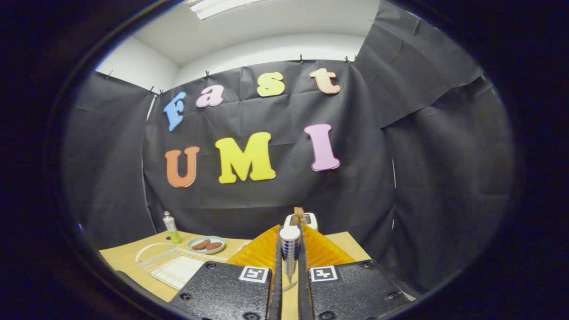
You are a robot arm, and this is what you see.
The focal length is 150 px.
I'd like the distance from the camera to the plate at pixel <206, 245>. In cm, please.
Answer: The depth is 57.0 cm.
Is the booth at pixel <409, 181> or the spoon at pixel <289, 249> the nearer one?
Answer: The spoon is closer to the camera.
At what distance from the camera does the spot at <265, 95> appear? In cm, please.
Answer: That's 91.7 cm.
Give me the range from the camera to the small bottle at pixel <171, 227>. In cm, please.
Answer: Roughly 53.3 cm from the viewpoint.
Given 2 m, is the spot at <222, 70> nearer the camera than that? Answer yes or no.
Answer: yes
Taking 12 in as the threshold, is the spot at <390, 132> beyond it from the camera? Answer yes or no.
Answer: yes
